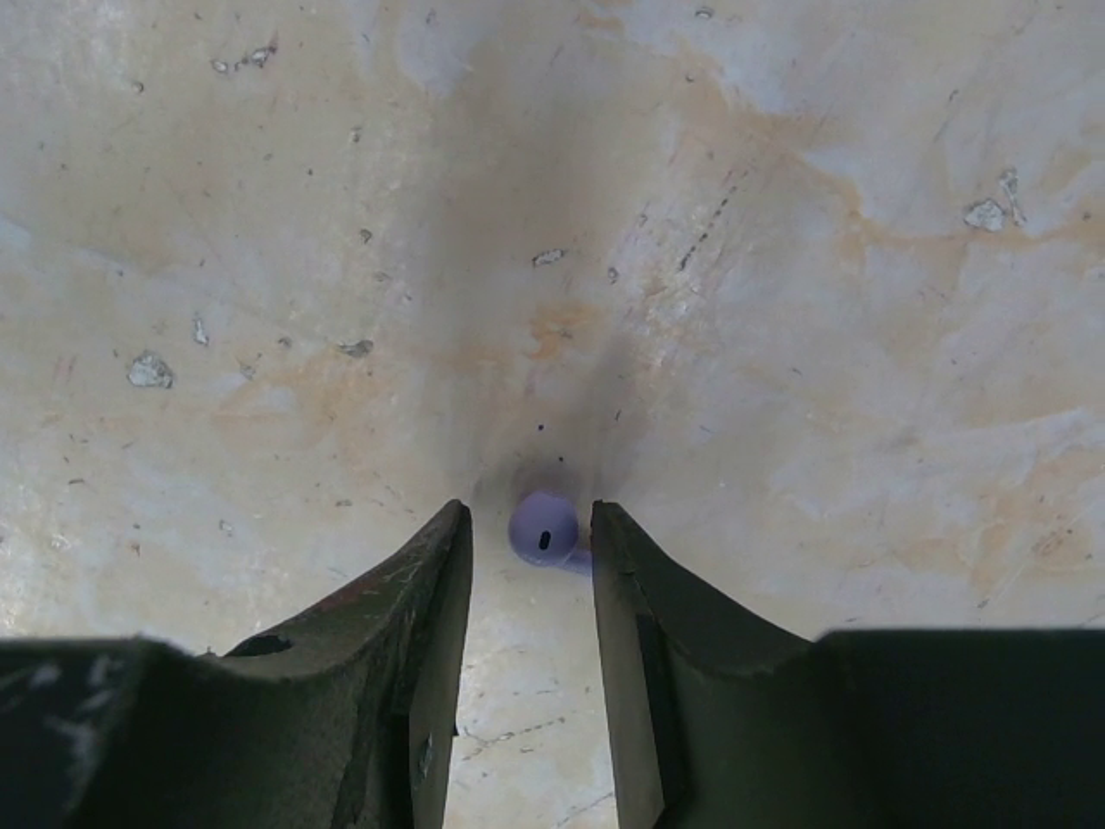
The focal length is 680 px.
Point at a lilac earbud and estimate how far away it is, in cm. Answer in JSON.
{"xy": [543, 531], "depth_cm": 14.7}
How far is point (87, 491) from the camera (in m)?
0.149
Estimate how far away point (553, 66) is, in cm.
11.7
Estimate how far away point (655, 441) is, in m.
0.149
